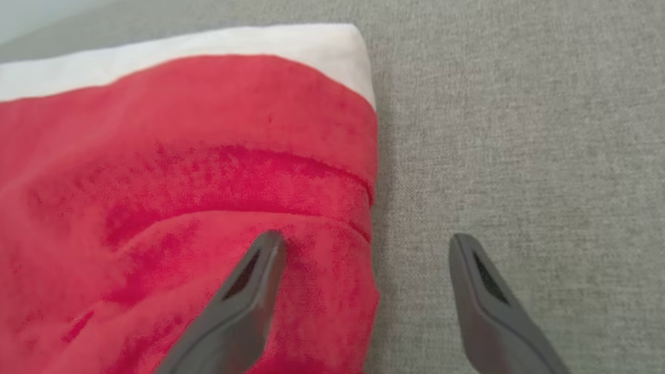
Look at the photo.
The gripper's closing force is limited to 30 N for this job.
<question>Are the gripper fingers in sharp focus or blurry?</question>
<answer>Somewhat blurry</answer>
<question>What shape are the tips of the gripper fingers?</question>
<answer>Narrow and rounded</answer>
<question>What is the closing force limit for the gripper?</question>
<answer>The closing force limit is 30 N.</answer>
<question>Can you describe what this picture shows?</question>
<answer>A soft red cloth with a white band along its edge lies on a grey fabric surface, with two dark gripper fingers in the foreground.</answer>
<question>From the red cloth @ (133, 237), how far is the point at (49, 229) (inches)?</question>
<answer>1.0 inches.</answer>
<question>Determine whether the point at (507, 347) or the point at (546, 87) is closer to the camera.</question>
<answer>The point at (507, 347).</answer>
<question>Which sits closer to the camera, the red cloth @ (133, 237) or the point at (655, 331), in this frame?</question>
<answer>The point at (655, 331).</answer>
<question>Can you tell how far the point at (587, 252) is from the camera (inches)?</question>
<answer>4.2 inches.</answer>
